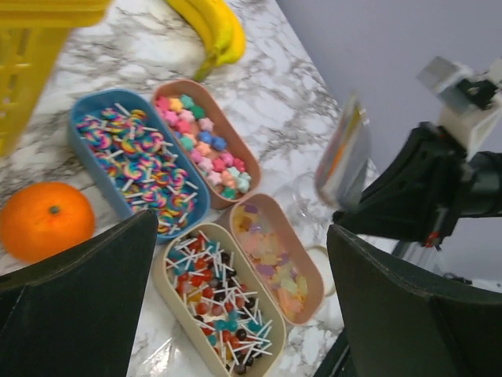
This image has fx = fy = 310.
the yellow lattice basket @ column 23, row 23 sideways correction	Left: 103 millimeters
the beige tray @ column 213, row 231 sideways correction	Left: 44 millimeters
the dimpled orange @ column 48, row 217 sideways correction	Left: 165 millimeters
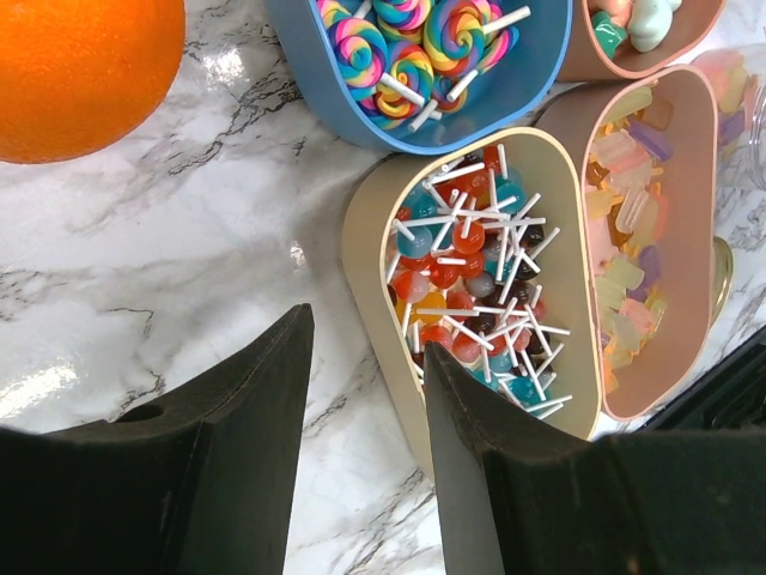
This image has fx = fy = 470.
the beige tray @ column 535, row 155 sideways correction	Right: 70 millimeters
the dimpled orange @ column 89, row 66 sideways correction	Left: 54 millimeters
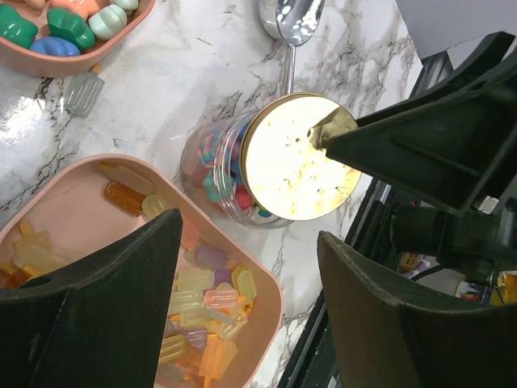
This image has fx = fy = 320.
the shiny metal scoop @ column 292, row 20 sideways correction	Right: 33 millimeters
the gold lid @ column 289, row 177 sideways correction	Right: 24 millimeters
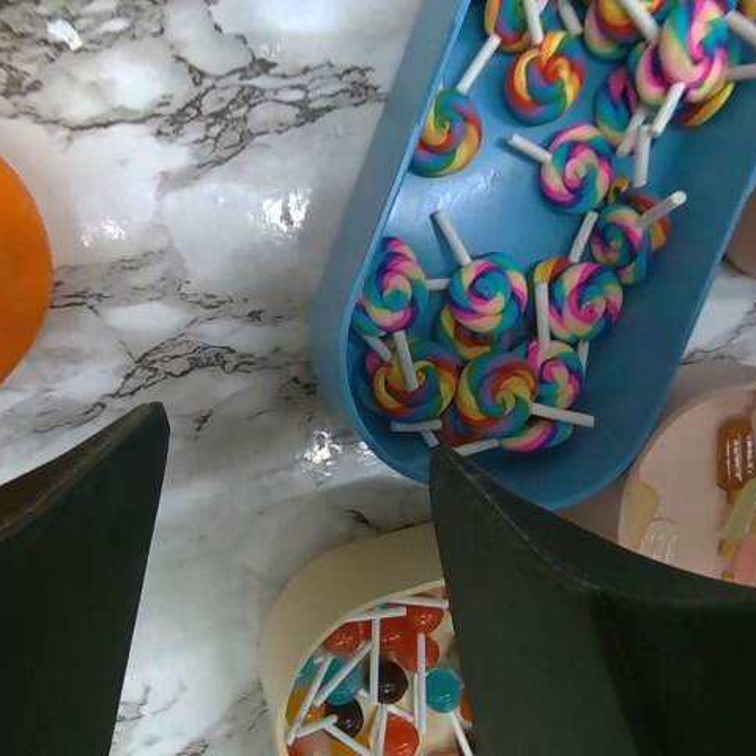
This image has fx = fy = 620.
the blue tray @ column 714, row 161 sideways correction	Right: 126 millimeters
